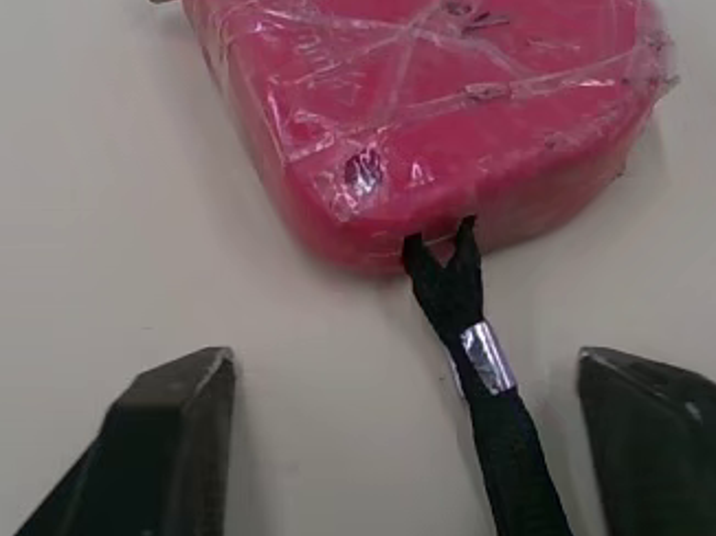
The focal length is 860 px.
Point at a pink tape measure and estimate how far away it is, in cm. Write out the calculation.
Pixel: (422, 60)
Endpoints: (232, 111), (653, 2)
Apparent span = sqrt((653 - 232)^2 + (111 - 2)^2) = 435 px
Physical span ≈ 5.7 cm
Distance from the camera = focal length * physical span / apparent span = 860 * 5.7 / 435 = 11.3 cm
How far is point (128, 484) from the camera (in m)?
0.08
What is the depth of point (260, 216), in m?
0.11
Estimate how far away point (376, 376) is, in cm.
10.2
